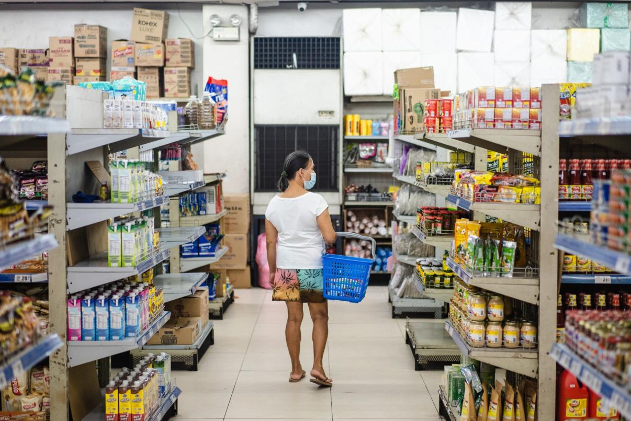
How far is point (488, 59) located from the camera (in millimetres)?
8752

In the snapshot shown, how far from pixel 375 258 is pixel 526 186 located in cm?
544

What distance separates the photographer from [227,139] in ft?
29.8

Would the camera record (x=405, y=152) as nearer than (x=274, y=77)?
Yes

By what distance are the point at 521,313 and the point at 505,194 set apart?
829 millimetres

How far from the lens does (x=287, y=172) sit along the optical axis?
15.6ft

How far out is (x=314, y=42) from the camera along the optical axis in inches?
348

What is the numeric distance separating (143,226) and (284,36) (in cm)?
543

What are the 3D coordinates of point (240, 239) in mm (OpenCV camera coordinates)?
(-898, 351, 8265)

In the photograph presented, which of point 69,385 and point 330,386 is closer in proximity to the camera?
point 69,385

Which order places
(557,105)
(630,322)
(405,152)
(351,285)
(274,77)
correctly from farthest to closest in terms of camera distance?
(274,77), (405,152), (351,285), (557,105), (630,322)

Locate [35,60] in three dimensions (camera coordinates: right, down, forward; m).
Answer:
(-3.66, -1.95, 9.02)

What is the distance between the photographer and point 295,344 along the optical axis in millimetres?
4914

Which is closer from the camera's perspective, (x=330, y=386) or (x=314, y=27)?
(x=330, y=386)

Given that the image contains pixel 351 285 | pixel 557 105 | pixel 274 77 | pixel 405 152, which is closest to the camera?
pixel 557 105

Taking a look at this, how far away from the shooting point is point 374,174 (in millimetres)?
9587

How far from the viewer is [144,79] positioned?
29.0 feet

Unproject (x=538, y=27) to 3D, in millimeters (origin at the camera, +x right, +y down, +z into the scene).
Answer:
(2963, -2424, 9174)

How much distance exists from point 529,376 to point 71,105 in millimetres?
2868

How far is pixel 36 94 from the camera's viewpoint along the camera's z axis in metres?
2.46

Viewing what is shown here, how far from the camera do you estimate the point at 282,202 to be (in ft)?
15.4

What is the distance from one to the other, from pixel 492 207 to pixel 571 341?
3.93 ft

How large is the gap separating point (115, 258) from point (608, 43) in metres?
7.30
